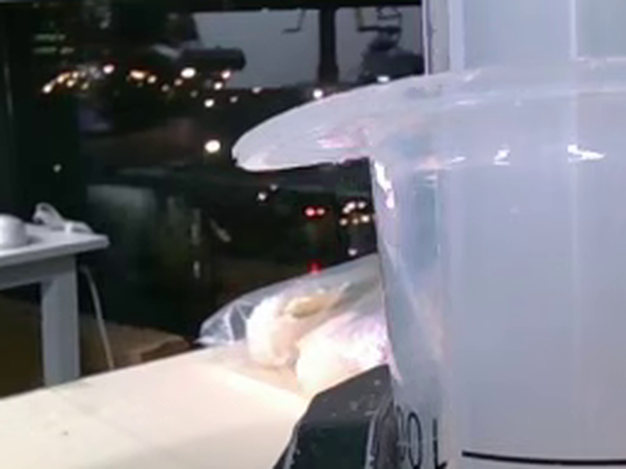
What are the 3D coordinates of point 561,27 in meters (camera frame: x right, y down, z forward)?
(0.020, -0.016, 0.076)

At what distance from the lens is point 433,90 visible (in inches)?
2.95

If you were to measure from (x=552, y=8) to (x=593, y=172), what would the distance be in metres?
0.015

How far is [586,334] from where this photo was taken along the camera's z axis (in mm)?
67

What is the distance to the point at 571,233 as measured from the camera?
0.069 meters

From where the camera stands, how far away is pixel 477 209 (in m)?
0.072

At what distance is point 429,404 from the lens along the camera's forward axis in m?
0.074

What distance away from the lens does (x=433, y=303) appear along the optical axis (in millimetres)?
74

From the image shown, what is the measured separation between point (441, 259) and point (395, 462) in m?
0.018

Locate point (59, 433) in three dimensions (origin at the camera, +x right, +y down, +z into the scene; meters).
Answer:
(-0.162, 0.130, 0.626)

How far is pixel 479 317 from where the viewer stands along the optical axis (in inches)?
2.79

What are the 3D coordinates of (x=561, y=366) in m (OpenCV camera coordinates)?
(0.018, 0.010, 0.067)

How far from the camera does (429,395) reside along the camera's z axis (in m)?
0.074

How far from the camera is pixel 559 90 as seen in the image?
0.231ft
